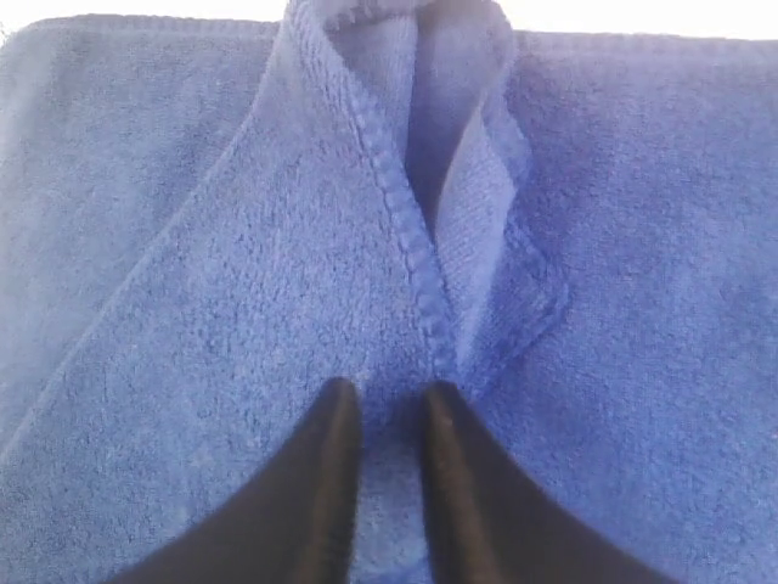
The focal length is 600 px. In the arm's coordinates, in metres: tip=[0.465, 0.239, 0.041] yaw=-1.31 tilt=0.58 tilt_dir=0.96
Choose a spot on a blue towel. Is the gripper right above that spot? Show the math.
Blue towel: at (168, 333)
Going straight down, the gripper lands at: (428, 405)
Gap right in the image ~ -0.077 m
Gap up in the image ~ 0.015 m
Image right, in the arm's axes = (cos(yaw), sin(yaw)) = (cos(-1.31), sin(-1.31)) = (0.258, -0.966)
Image up, in the arm's axes = (-sin(yaw), cos(yaw)) = (0.966, 0.258)
Move = gap right * image right + gap up * image up = -0.077 * (0.258, -0.966) + 0.015 * (0.966, 0.258) = (-0.005, 0.078) m
Goal = tip + move = (0.465, 0.239) + (-0.005, 0.078) = (0.460, 0.317) m
Distance to move = sqrt((-0.005)**2 + 0.078**2) = 0.078 m
Lined up (within 0.02 m)? 0.078 >= 0.02, so no
